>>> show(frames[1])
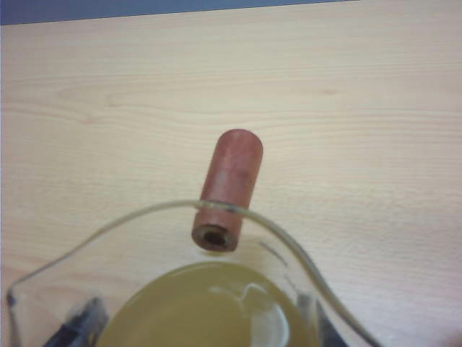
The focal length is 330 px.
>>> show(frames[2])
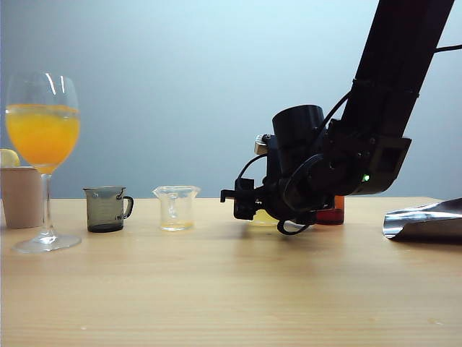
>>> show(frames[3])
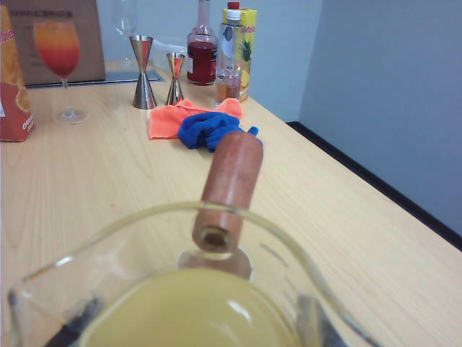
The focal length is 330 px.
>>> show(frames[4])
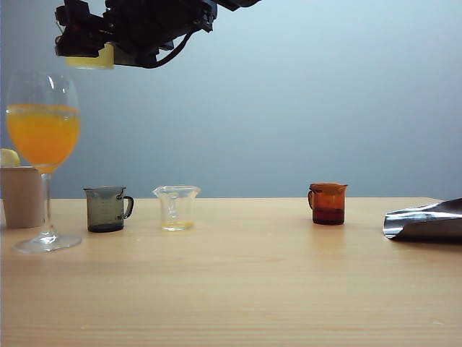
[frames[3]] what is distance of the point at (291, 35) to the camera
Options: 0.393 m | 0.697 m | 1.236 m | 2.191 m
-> 2.191 m
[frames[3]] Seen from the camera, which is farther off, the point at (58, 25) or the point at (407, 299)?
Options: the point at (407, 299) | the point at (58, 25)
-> the point at (58, 25)
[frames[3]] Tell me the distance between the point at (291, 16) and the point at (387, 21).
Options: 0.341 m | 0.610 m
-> 0.610 m
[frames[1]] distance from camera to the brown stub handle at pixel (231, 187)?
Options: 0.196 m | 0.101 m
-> 0.101 m
